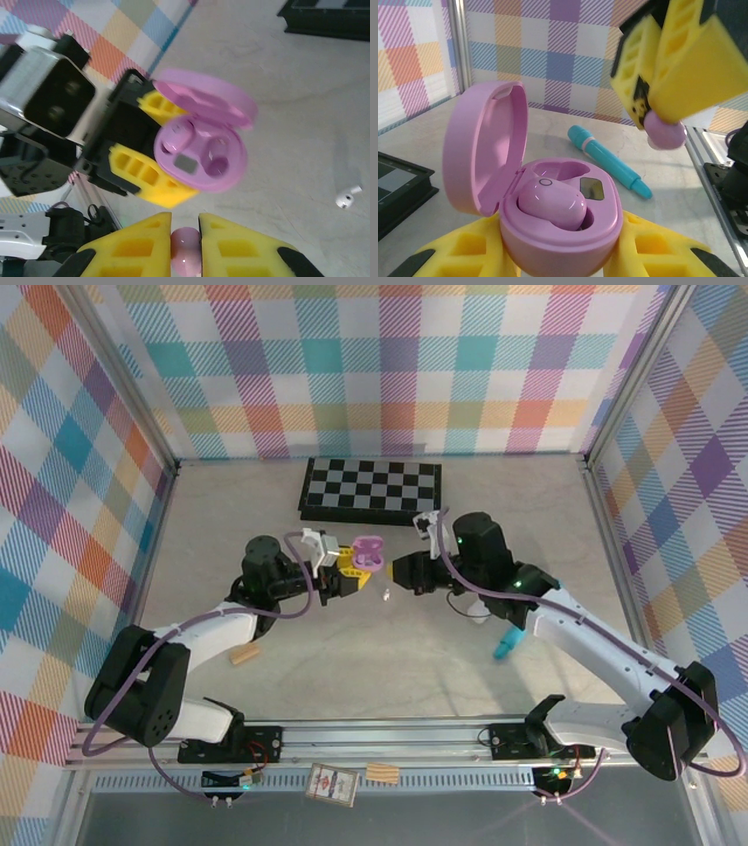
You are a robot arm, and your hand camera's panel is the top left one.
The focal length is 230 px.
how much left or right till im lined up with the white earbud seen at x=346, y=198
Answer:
7.1 inches to the right
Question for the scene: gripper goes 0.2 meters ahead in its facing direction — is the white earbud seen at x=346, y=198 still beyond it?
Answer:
no
